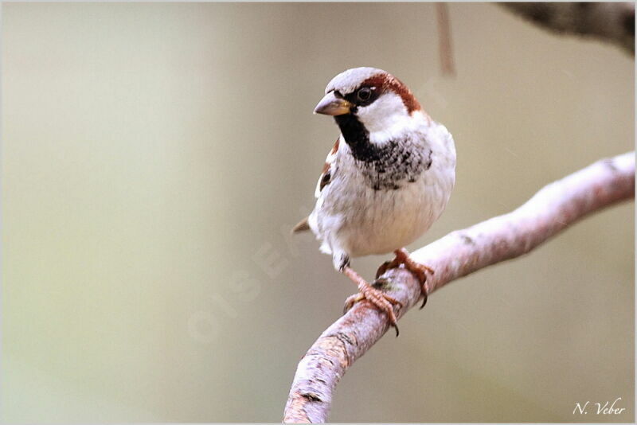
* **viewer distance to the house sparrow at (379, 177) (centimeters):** 35.4
